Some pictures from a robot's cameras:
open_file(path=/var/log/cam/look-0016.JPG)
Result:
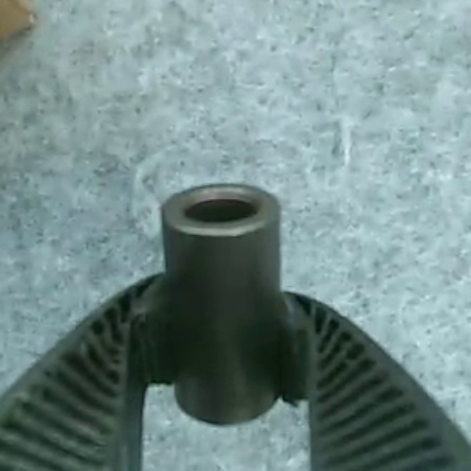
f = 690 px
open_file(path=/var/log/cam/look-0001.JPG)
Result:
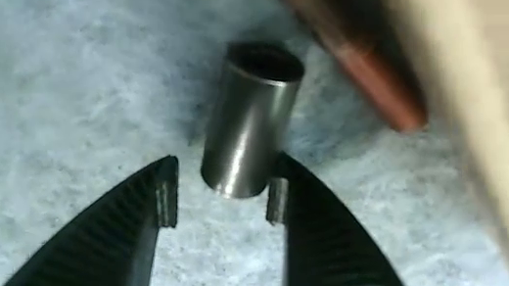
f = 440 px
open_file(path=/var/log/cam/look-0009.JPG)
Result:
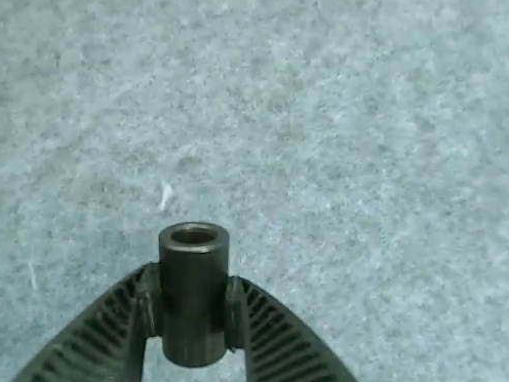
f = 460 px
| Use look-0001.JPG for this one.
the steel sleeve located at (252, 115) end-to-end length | 4 cm |
